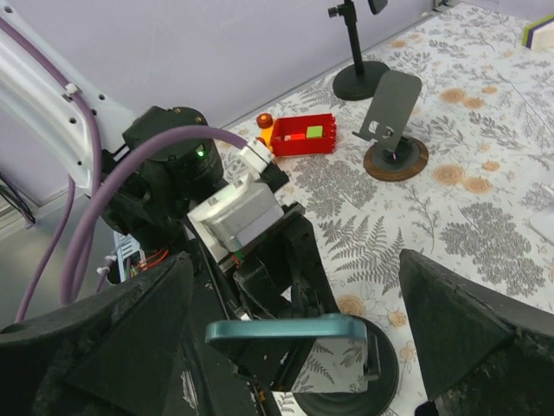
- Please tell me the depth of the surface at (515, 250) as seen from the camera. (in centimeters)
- 40.1 cm
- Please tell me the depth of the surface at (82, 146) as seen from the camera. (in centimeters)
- 34.1 cm
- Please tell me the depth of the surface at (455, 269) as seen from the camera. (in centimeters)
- 41.0 cm
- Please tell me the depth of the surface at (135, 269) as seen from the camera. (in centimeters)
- 58.1 cm
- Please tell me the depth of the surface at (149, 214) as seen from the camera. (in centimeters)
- 35.7 cm
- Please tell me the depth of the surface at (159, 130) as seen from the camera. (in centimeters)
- 28.2 cm
